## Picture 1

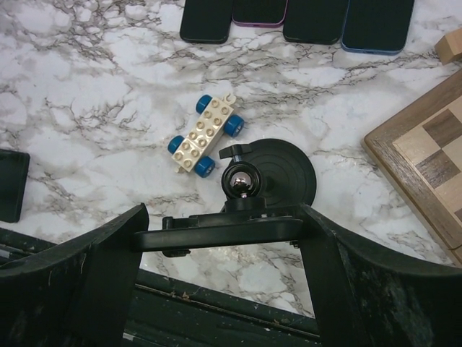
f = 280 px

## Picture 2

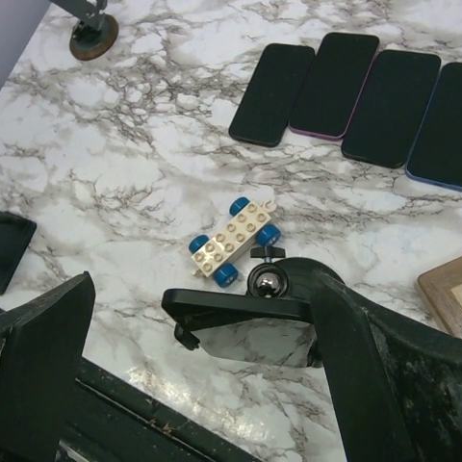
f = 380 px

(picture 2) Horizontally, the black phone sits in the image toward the right.
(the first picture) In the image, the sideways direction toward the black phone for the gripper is right.
